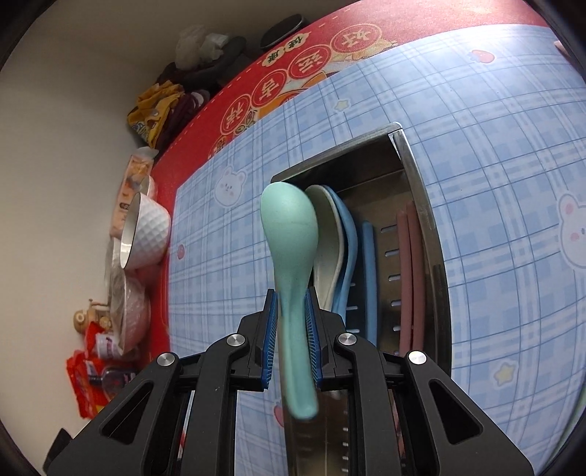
**How far off is the blue spoon seen at <351, 249> from the green spoon seen at <290, 234> in centimetres?**
3.6 cm

**Would the green spoon seen at <290, 234> be farther from the viewpoint than the point at <126, 334>?**
No

**Compute the norm of the vector from the blue chopstick seen at <369, 278> to the point at <193, 383>. (Unit: centimetres)**
11.4 cm

**Depth estimate for the white spoon seen at <327, 234>, please. (Unit: centimetres)**
13.5 cm

